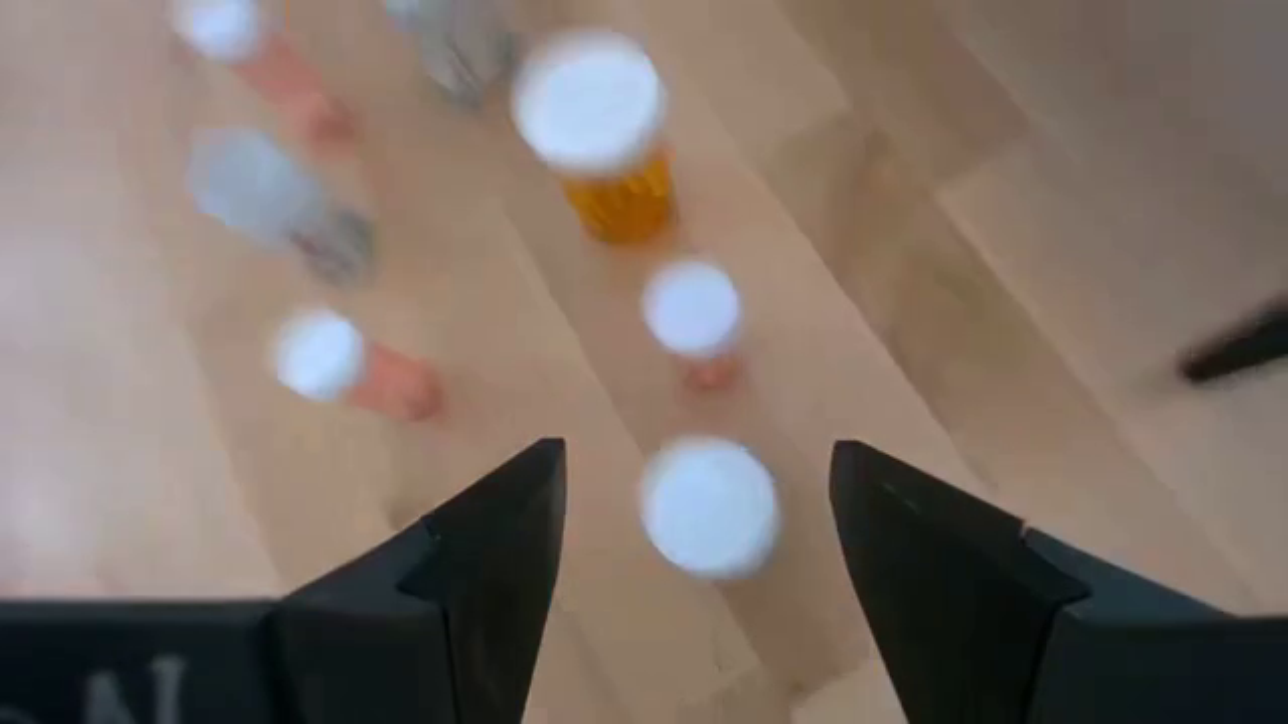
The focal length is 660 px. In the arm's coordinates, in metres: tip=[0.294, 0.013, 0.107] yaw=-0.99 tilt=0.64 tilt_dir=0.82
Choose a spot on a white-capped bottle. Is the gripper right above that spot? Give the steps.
White-capped bottle: at (709, 507)
Spot straight below the gripper: (721, 493)
Gap right in the image ≈ -0.003 m
Gap up in the image ≈ -0.004 m
Image right, in the arm's axes = (cos(yaw), sin(yaw)) = (cos(-0.99), sin(-0.99)) = (0.549, -0.836)
Image up, in the arm's axes = (-sin(yaw), cos(yaw)) = (0.836, 0.549)
Move = gap right * image right + gap up * image up = -0.003 * (0.549, -0.836) + (-0.004) * (0.836, 0.549) = (-0.005, 0.000) m
Goal = tip + move = (0.294, 0.013) + (-0.005, 0.000) = (0.289, 0.013) m
Distance to move = sqrt((-0.005)^2 + 0.000^2) = 0.005 m
Lined up (within 0.02 m)? 0.005 < 0.02, so yes
